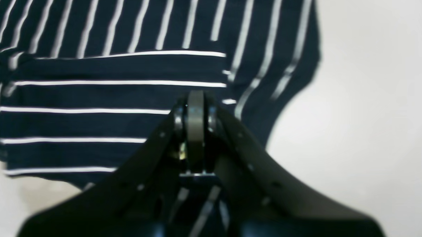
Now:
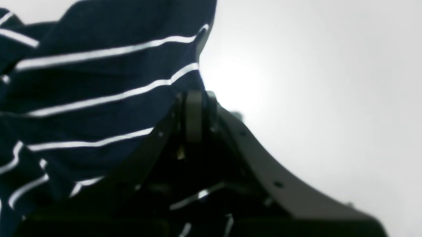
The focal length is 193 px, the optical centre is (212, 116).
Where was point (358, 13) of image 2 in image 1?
out of view
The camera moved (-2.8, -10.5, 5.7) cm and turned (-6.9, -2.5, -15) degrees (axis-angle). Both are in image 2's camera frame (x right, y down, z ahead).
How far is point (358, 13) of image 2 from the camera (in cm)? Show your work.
Same point in image 1: out of view, so can't triangulate
Estimated depth ≈ 11.5 cm
